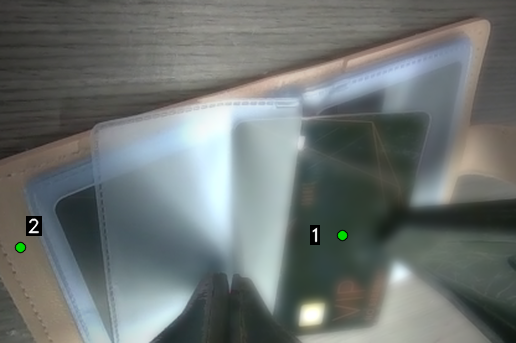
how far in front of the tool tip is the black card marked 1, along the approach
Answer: Around 1.2 centimeters
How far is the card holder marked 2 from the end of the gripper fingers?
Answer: Around 6.1 centimeters
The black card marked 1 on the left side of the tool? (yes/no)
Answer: No
